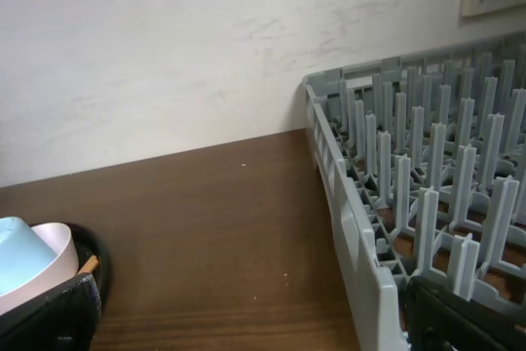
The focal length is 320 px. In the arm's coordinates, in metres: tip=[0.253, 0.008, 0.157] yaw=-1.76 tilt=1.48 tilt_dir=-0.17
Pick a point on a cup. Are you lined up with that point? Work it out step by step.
Cup: at (8, 253)
Where the gripper would land, going straight down: below the image
Offset right in the image ≈ -0.276 m
Offset up in the image ≈ 0.172 m
Image right, in the arm's axes = (cos(yaw), sin(yaw)) = (cos(-1.76), sin(-1.76)) = (-0.188, -0.982)
Image up, in the arm's axes = (-sin(yaw), cos(yaw)) = (0.982, -0.188)
Move = offset right * image right + offset up * image up = -0.276 * (-0.188, -0.982) + 0.172 * (0.982, -0.188) = (0.221, 0.239) m
Target = tip + move = (0.253, 0.008) + (0.221, 0.239) = (0.474, 0.247) m
Distance to move = sqrt(0.221^2 + 0.239^2) = 0.326 m
Lined up (within 0.02 m)? 0.326 >= 0.02, so no
